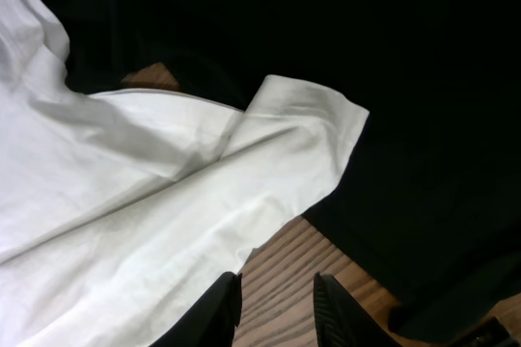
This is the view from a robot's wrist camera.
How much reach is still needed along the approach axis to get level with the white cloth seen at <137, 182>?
Around 13.8 cm to go.
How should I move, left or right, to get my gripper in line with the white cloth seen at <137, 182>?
Left, no doubt.
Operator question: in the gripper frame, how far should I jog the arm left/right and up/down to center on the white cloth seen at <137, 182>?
Move 10.6 cm left and 3.3 cm down.
